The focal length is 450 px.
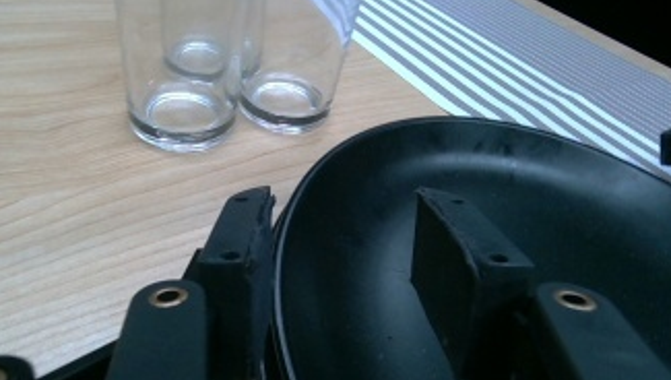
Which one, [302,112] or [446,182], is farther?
[302,112]

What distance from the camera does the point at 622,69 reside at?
484 mm

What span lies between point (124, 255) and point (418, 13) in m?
0.40

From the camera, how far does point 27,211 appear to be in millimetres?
179

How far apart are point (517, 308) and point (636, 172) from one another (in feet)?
0.60

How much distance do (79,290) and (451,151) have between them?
17.3 centimetres

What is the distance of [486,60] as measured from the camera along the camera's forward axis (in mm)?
416

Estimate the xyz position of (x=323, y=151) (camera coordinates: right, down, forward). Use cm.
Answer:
(-0.8, -2.2, 25.7)

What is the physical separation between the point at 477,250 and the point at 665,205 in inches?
7.24

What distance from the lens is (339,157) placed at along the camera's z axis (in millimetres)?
185

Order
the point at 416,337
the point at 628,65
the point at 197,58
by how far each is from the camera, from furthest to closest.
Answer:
1. the point at 628,65
2. the point at 197,58
3. the point at 416,337

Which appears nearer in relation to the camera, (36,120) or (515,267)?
(515,267)

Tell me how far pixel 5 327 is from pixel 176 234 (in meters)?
0.07

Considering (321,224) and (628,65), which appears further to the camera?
(628,65)

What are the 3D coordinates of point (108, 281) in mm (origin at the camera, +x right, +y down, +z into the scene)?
(-87, 35, 164)

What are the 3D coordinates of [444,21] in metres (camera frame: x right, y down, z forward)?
(0.111, -0.172, 0.471)

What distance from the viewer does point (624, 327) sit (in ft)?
0.21

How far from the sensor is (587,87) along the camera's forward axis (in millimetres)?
422

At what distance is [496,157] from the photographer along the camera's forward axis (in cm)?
22.9

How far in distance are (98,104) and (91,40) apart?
0.254 ft

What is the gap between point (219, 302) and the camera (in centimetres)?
7.4

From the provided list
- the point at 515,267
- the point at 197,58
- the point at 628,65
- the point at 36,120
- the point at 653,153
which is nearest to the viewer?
the point at 515,267

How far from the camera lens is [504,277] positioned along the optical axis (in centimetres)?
7.4
